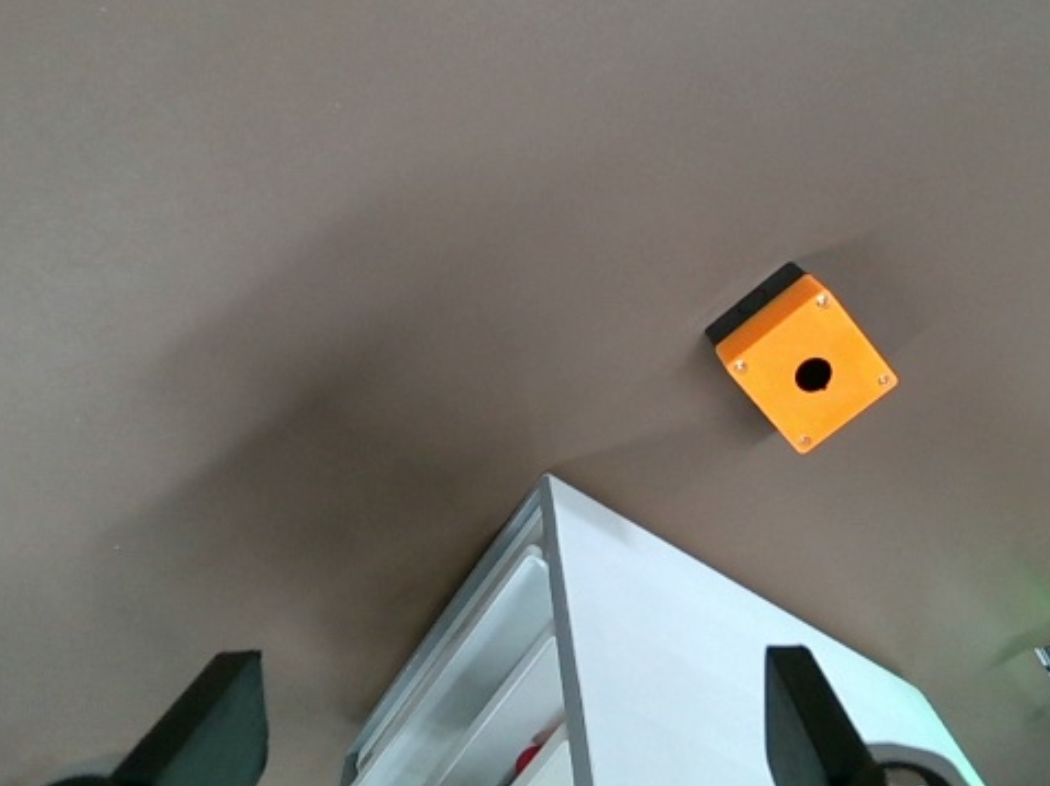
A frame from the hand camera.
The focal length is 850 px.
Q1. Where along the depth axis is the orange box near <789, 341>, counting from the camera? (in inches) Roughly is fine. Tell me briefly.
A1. The estimated depth of the orange box near <789, 341> from the camera is 19 in.

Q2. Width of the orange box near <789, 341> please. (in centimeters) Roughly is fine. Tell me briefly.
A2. From the image, the width of the orange box near <789, 341> is estimated at 7 cm.

